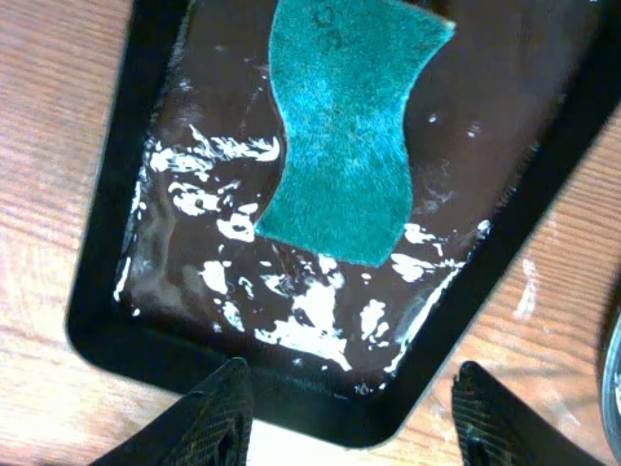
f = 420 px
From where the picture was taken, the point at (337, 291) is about 243 mm away.
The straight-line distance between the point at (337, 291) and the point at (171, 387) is 104 mm.
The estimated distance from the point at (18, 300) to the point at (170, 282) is 98 mm.
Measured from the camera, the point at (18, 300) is 270 mm away.
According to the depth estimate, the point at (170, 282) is 250 mm from the camera.
